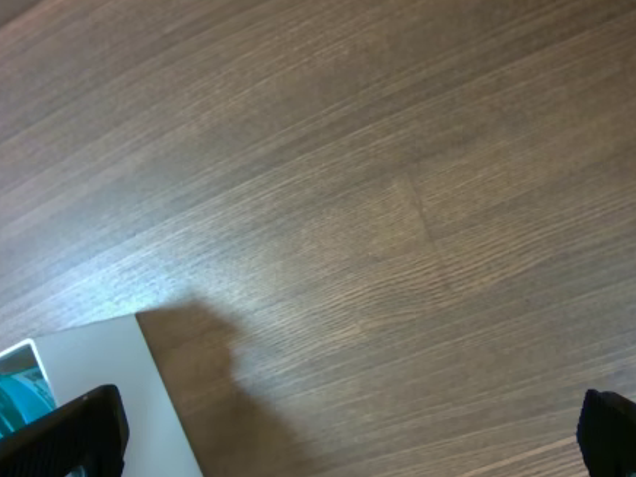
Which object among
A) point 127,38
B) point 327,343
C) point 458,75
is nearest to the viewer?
point 458,75

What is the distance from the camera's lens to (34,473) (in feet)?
0.232

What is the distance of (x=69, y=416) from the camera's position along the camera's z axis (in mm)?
79

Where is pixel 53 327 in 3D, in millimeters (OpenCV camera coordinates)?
(-232, 79, 441)

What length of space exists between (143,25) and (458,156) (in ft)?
0.949

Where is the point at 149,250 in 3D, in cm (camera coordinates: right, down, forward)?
(-14.0, 1.0, 41.4)

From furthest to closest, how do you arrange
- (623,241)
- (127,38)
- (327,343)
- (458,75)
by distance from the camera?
(127,38), (327,343), (458,75), (623,241)

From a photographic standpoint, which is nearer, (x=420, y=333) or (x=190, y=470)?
(x=420, y=333)

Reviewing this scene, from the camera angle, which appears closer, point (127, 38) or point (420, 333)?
point (420, 333)

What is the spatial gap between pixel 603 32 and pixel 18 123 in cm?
49.2

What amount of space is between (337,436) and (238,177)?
0.219 metres

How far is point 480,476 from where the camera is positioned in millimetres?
334

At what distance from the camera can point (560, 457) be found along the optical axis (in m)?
0.318

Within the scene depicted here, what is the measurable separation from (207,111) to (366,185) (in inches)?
5.82

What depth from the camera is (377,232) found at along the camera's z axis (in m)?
0.357

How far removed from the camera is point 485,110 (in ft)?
1.097

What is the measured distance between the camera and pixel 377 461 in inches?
14.04

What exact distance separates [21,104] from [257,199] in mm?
246

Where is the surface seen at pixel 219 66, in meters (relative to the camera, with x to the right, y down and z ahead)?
(-0.080, -0.141, 0.396)

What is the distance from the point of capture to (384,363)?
355mm

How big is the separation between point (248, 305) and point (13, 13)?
341 mm

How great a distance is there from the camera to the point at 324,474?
14.50 inches
